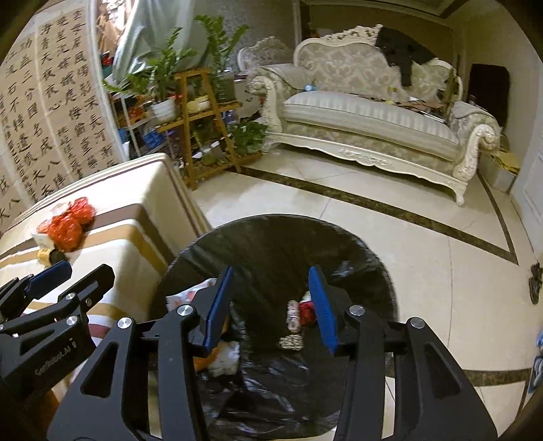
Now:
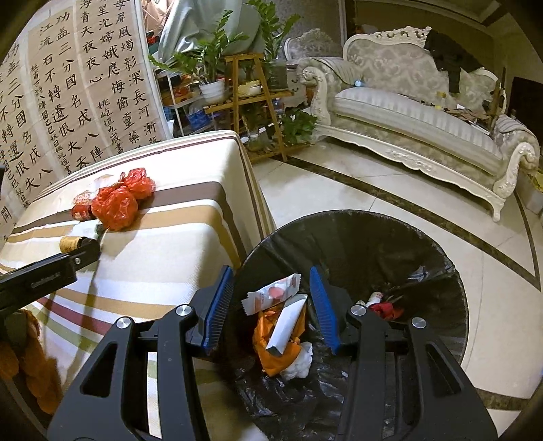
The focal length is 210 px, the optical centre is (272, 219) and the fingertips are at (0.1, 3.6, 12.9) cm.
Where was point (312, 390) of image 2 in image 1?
[237, 385]
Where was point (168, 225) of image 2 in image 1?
[101, 243]
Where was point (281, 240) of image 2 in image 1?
[200, 249]
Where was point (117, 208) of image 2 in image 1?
[66, 233]
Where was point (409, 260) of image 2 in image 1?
[335, 256]
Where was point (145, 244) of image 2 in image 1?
[86, 259]
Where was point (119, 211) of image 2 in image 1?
[67, 235]
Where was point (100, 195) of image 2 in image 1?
[53, 223]
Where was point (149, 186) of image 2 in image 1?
[90, 212]
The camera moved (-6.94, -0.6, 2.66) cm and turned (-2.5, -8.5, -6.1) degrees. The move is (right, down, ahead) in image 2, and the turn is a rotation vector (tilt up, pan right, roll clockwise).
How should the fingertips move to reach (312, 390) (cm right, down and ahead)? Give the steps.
Match in image 1: (237, 385)
Lens distortion: too large to triangulate
Estimated depth ≈ 15.5 cm
Right of the camera ≈ 3.9 cm
Down from the camera ≈ 17.2 cm
From the fingertips = (right, down, depth) - fingertips = (3.9, 17.2, 15.5) - (0.1, 3.6, 12.9) = (3.8, 13.6, 2.6) cm
Between the fingers? no
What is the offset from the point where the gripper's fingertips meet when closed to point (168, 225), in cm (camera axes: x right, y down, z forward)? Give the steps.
Match in image 1: (101, 243)
Lens distortion: too large to triangulate
Estimated depth ≈ 17.7 cm
Right of the camera ≈ -9.6 cm
Down from the camera ≈ 0.6 cm
From the fingertips = (right, down, depth) - fingertips = (-9.6, 0.6, 17.7) - (0.1, 3.6, 12.9) = (-9.7, -3.0, 4.8) cm
Between the fingers? no
